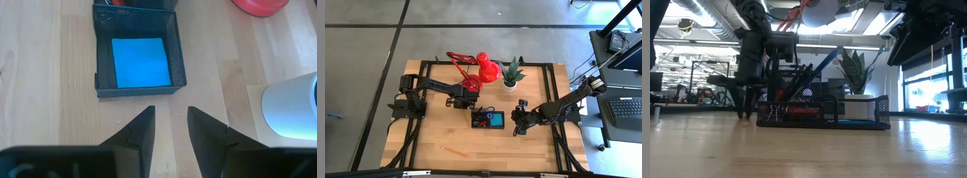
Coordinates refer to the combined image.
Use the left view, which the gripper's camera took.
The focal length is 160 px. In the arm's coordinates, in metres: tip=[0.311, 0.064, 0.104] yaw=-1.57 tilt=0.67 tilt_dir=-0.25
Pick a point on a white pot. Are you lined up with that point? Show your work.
White pot: at (292, 111)
Where the gripper would land if lowered vertically: (148, 126)
Offset right in the image ≈ 0.198 m
Offset up in the image ≈ 0.021 m
Image right, in the arm's axes = (cos(yaw), sin(yaw)) = (cos(-1.57), sin(-1.57)) = (0.001, -1.000)
Image up, in the arm's axes = (-sin(yaw), cos(yaw)) = (1.000, 0.001)
Move = offset right × image right + offset up × image up = 0.198 × (0.001, -1.000) + 0.021 × (1.000, 0.001) = (0.021, -0.198) m
New position = tip + move = (0.311, 0.064) + (0.021, -0.198) = (0.332, -0.134) m
Length of the move = √(0.021² + (-0.198)²) = 0.199 m
Lined up (within 0.02 m)? 0.199 ≥ 0.02, so no
